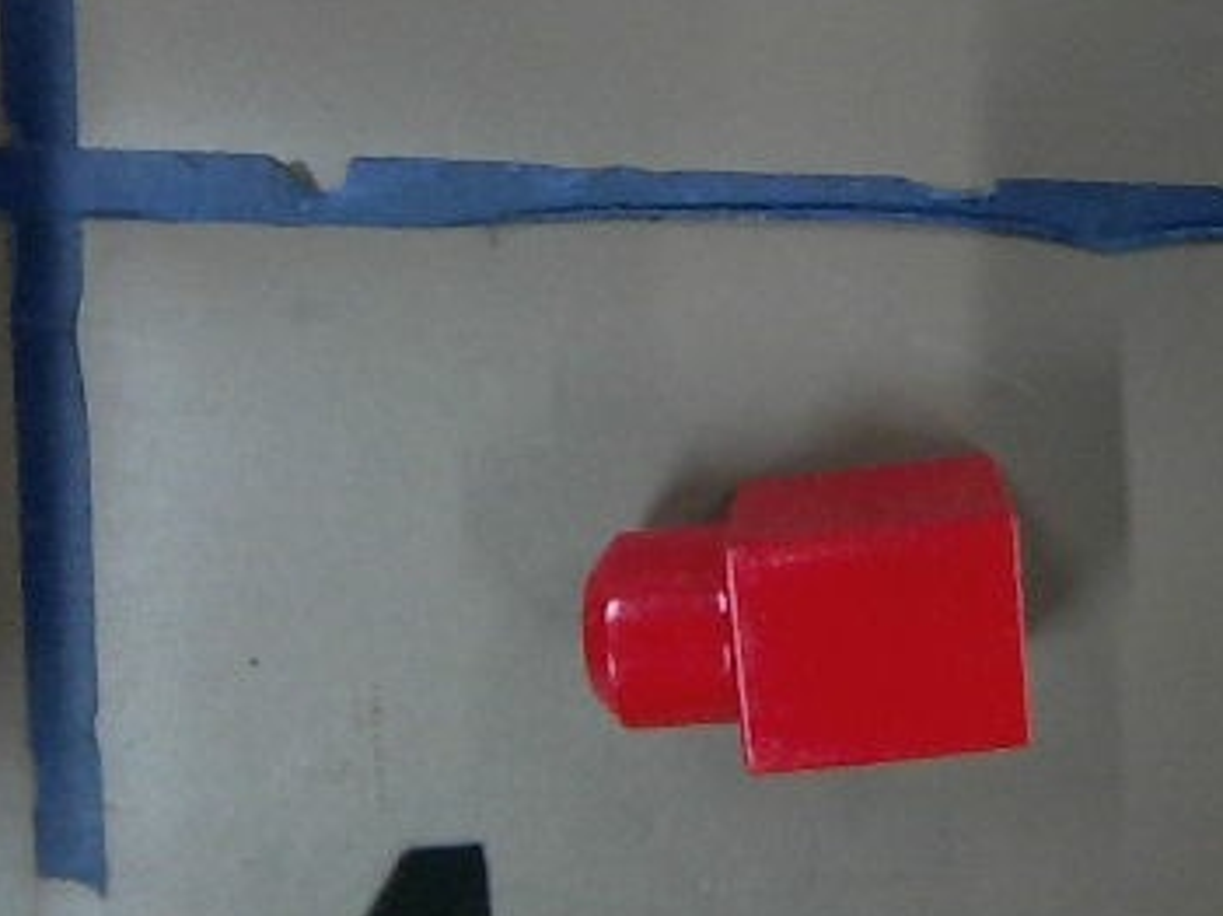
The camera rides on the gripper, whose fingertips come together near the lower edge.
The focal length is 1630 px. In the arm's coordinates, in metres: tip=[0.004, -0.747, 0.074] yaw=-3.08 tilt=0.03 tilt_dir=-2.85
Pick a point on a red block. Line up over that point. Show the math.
Red block: pixel (843, 620)
Where the gripper would land: (938, 710)
Error right in the picture ≈ -0.011 m
Error up in the picture ≈ 0.013 m
Picture right, in the arm's axes = (cos(yaw), sin(yaw)) = (cos(-3.08), sin(-3.08)) = (-0.998, -0.062)
Picture up, in the arm's axes = (-sin(yaw), cos(yaw)) = (0.062, -0.998)
Move = error right * picture right + error up * picture up = -0.011 * (-0.998, -0.062) + 0.013 * (0.062, -0.998) = (0.012, -0.012) m
Goal = tip + move = (0.004, -0.747) + (0.012, -0.012) = (0.016, -0.759) m
Distance to move = sqrt(0.012^2 + (-0.012)^2) = 0.017 m
Lined up already (within 0.02 m)? 0.017 < 0.02, so yes
